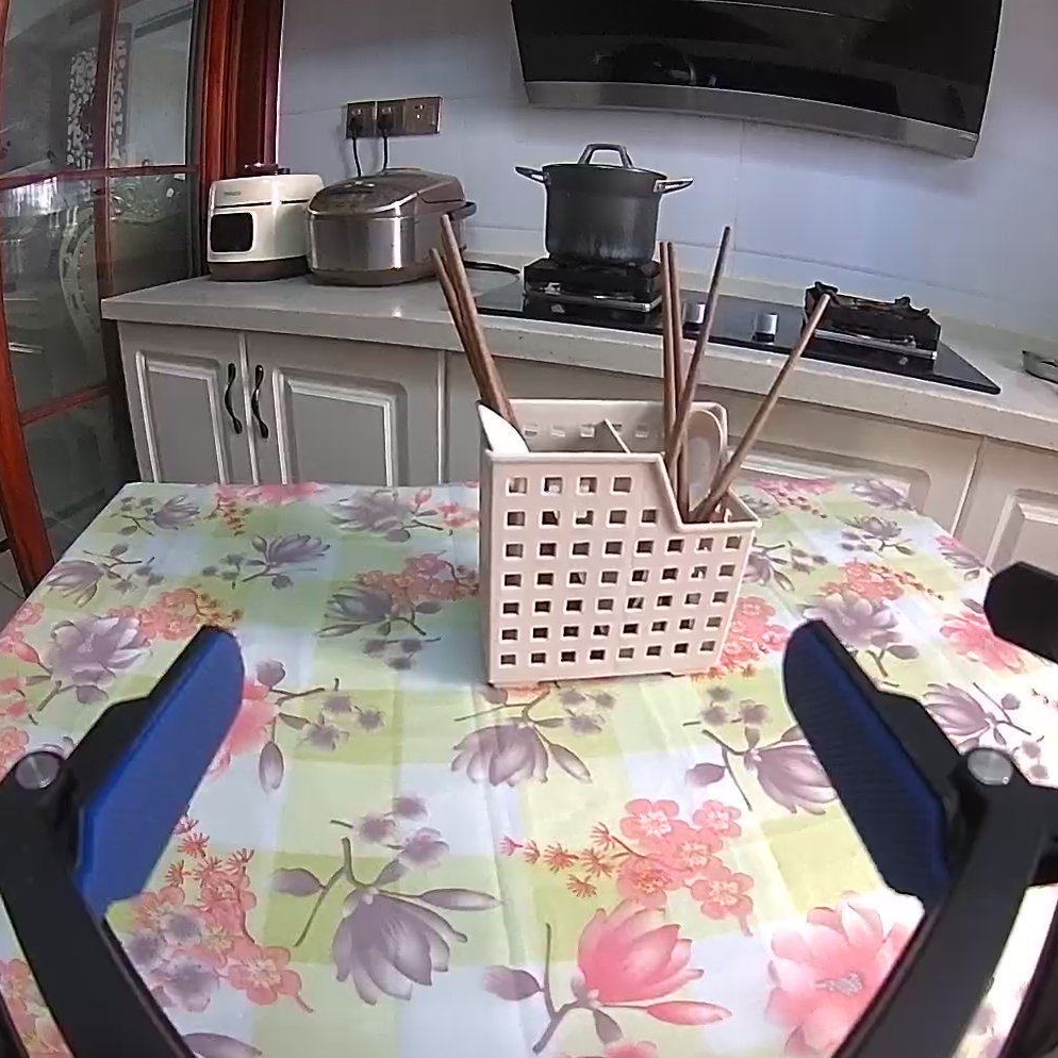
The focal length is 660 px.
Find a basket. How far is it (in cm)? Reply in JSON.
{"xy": [611, 574], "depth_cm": 33.9}
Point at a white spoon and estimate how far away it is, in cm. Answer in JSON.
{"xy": [498, 426], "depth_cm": 31.2}
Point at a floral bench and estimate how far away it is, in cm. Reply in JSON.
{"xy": [412, 812], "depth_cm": 27.5}
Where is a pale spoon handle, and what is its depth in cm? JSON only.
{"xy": [703, 435], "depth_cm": 38.7}
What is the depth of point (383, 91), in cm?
139.3
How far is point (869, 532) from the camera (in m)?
0.56
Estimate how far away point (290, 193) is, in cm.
122.6
